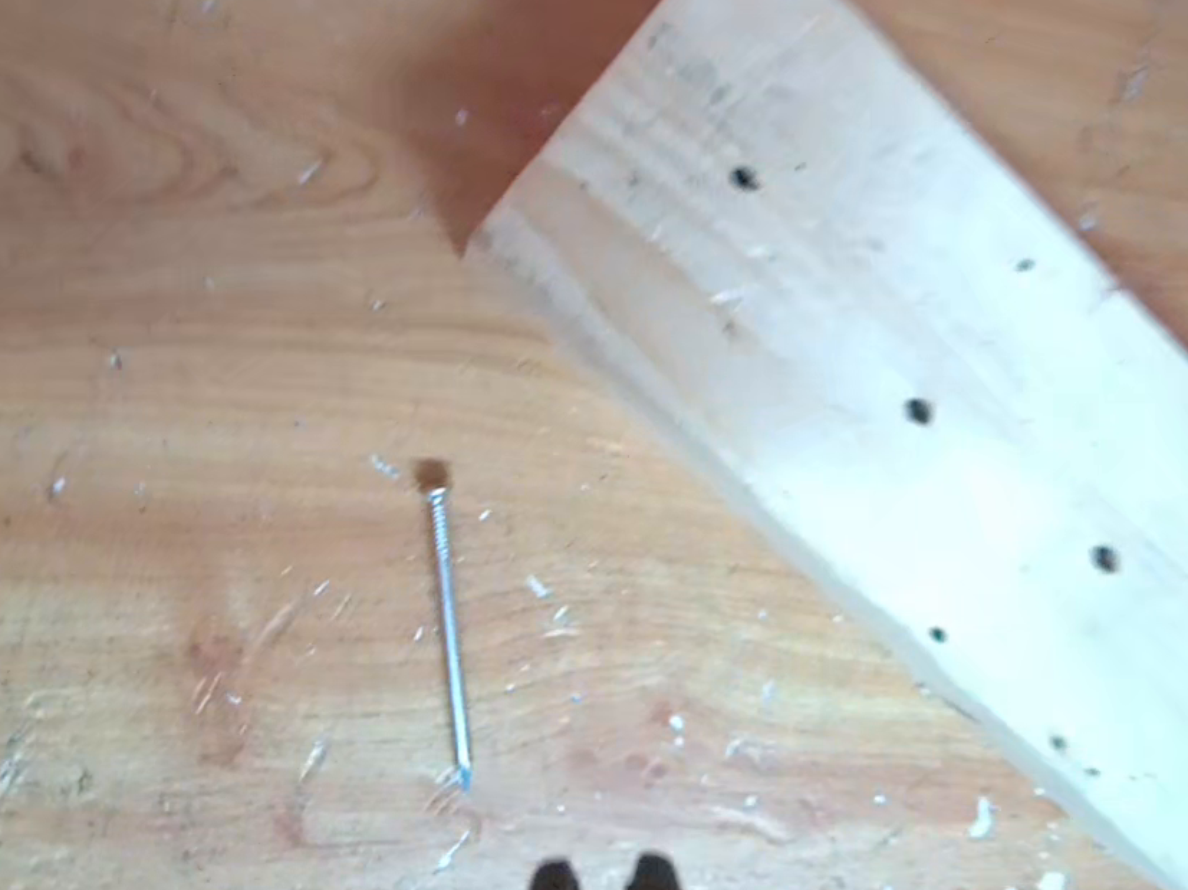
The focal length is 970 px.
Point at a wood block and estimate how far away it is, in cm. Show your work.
Pixel: (760, 233)
Edge pixels: (842, 600), (1129, 296)
Span in the image = sqrt((1129 - 842)^2 + (600 - 296)^2) = 418 px
True span: about 8.2 cm
Depth = focal length * true span / span in the image = 970 * 8.2 / 418 = 19.0 cm
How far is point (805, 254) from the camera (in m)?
0.180
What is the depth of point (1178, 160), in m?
0.246
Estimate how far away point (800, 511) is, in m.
0.178
